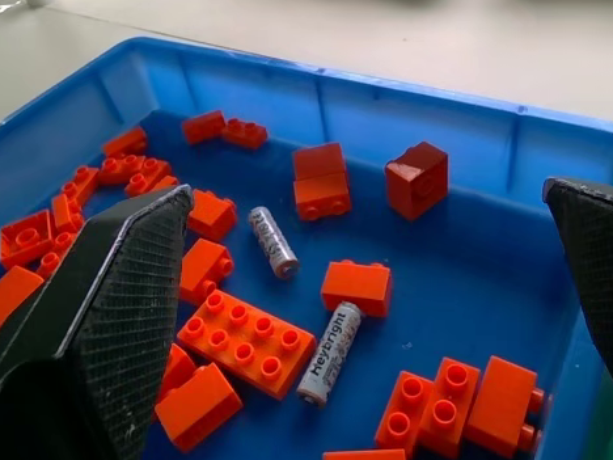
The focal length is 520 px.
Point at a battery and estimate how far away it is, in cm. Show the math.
Position in the image: (338, 336)
Opposite edges: (308, 402), (354, 305)
Size in pixels = sqrt((354 - 308)^2 + (402 - 305)^2) = 107 px
Real size: about 4.5 cm
Distance from the camera = focal length * real size / size in pixels = 520 * 4.5 / 107 = 21.9 cm
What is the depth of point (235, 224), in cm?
28.9
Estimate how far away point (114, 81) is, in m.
0.356
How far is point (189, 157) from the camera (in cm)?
33.7
